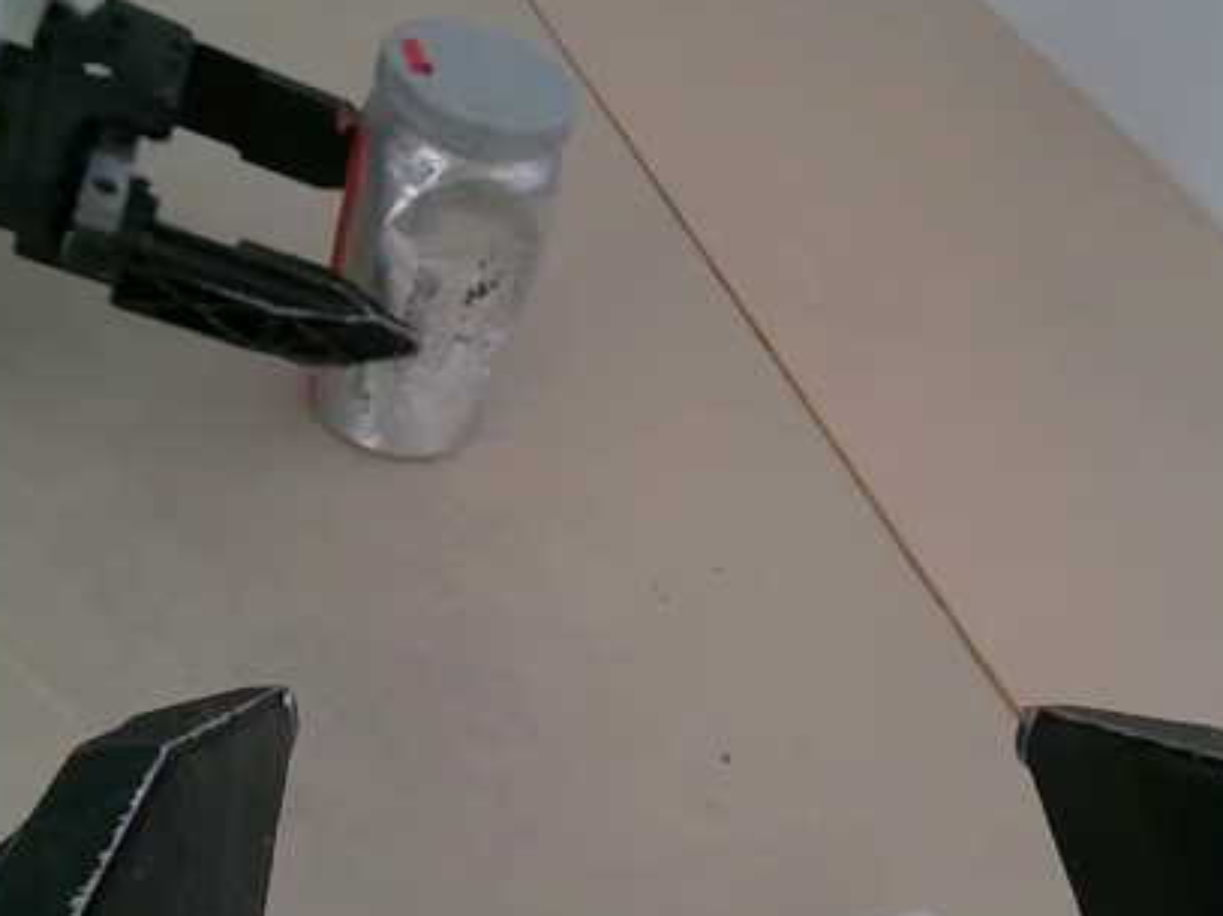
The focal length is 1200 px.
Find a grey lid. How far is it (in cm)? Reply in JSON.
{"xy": [488, 97], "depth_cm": 28.2}
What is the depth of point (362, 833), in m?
0.272
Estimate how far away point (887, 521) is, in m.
0.415
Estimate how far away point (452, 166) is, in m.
0.282
